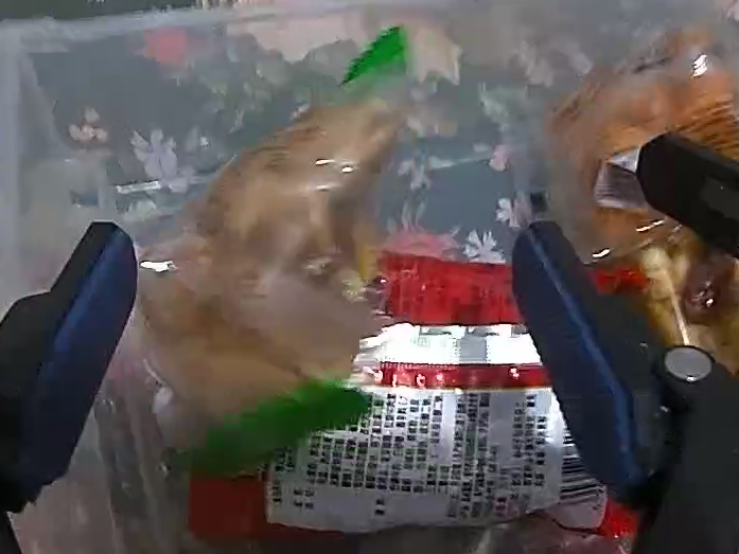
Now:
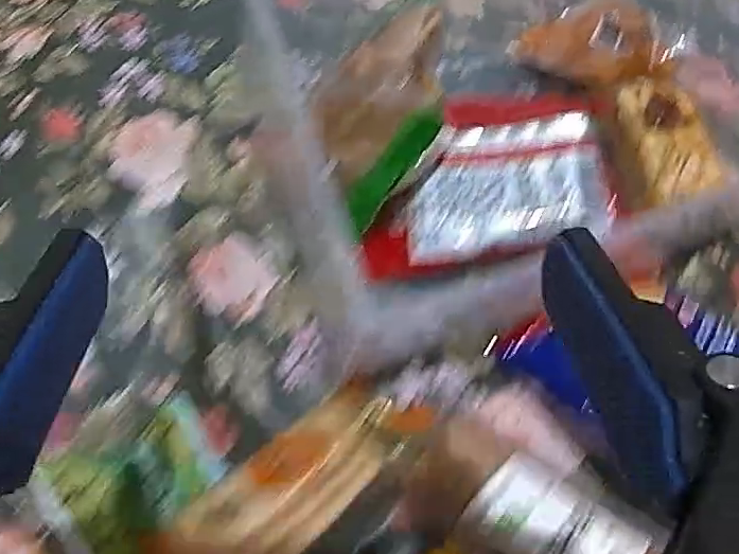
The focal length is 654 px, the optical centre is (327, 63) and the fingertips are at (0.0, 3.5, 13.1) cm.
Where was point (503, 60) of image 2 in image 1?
[480, 159]
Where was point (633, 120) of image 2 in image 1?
[664, 303]
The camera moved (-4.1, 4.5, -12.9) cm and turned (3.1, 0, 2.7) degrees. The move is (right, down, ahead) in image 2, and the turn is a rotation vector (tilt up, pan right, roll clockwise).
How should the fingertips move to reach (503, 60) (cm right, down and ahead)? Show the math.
In image 1: (480, 159)
Lens distortion: small
With the camera's turn undone = (480, 159) rotated by (-3.1, 0, -2.7) degrees = (487, 188)
Disparity in y = 188 − 60 = 128 px
Pixels from centre = 188 − 63 = 125 px
Depth = (focal length × move down − pixels from centre × move ahead) ÷ disparity = (654 × 4.5 − 125 × (-12.9)) ÷ 128 = (2943 − (-1612.5)) ÷ 128 = 4555.5 ÷ 128 = 35.6 cm
Right of the camera ≈ 9.8 cm
Down from the camera ≈ -0.2 cm
From the fingertips = (right, down, depth) − fingertips = (9.8, -0.2, 35.6) − (0.0, 3.5, 13.1) = (9.8, -3.7, 22.5) cm
Would the fingertips close on that exact spot? no
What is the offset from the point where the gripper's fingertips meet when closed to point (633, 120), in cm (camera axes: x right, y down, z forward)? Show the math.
In image 1: (664, 303)
Lens distortion: too large to triangulate
Depth by eye ≈ 29.1 cm
Right of the camera ≈ 14.8 cm
Down from the camera ≈ 2.7 cm
From the fingertips = (right, down, depth) − fingertips = (14.8, 2.7, 29.1) − (0.0, 3.5, 13.1) = (14.8, -0.8, 16.0) cm
Would the fingertips close on that exact spot? no
